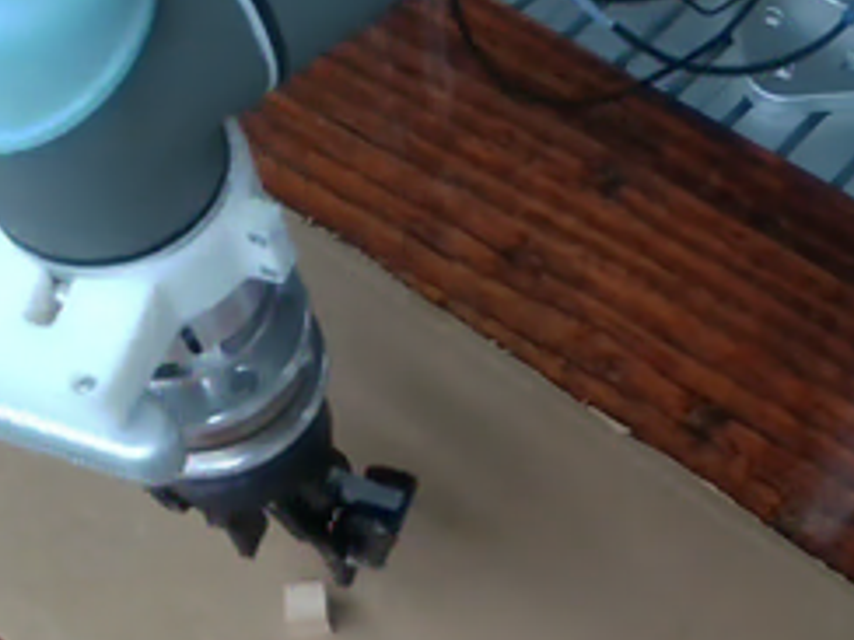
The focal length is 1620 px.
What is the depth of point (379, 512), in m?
0.662
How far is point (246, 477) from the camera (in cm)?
61.6
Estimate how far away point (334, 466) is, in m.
0.665
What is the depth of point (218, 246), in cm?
50.8
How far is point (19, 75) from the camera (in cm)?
40.9
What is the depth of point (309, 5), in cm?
46.1
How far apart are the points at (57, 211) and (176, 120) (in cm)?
4.3
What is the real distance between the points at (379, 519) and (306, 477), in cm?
3.7
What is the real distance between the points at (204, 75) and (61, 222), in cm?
6.0
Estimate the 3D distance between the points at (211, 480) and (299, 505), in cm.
6.7
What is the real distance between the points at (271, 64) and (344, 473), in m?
0.232
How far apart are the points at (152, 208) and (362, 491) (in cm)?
21.5
